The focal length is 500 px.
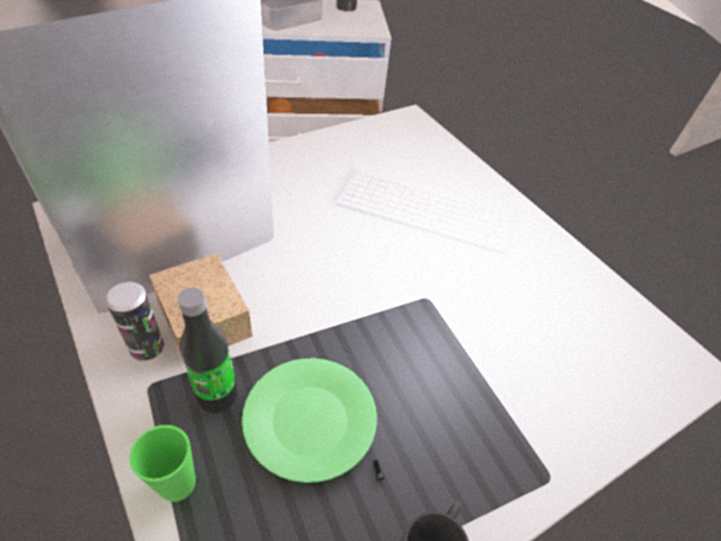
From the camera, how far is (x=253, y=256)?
3.107 feet

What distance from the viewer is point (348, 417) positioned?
0.734 m

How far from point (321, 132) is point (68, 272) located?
0.656 metres

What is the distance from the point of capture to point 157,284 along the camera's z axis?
0.789 meters

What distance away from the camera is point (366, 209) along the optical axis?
104.6cm

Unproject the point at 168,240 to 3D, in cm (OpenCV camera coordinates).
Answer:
(-31.4, -4.9, 82.0)

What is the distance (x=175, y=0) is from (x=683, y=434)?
1.851 m

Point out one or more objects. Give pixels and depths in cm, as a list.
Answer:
- box (215, 292): 78.9 cm
- plate (310, 419): 72.6 cm
- can (135, 321): 70.0 cm

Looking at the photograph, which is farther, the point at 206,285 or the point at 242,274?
the point at 242,274

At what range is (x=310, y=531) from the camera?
62.5 cm

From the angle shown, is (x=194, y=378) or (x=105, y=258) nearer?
(x=194, y=378)

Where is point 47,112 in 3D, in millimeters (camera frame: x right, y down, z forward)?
(-366, -184, 591)

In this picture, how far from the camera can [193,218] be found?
2.702ft

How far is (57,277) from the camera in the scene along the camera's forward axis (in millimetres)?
872

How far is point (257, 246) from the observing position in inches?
37.94

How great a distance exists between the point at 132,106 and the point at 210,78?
0.111m

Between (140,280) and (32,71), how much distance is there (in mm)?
364
